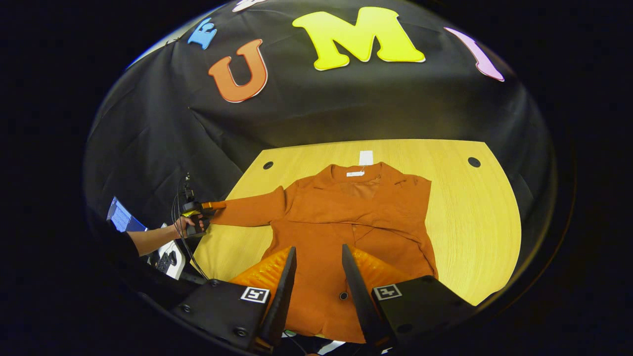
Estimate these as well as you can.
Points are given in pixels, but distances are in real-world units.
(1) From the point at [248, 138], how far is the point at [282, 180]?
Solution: 36.9 cm
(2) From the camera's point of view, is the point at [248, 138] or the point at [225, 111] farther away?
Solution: the point at [248, 138]
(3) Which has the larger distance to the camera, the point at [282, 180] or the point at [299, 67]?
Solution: the point at [282, 180]
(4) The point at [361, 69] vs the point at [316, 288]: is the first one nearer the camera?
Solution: nope
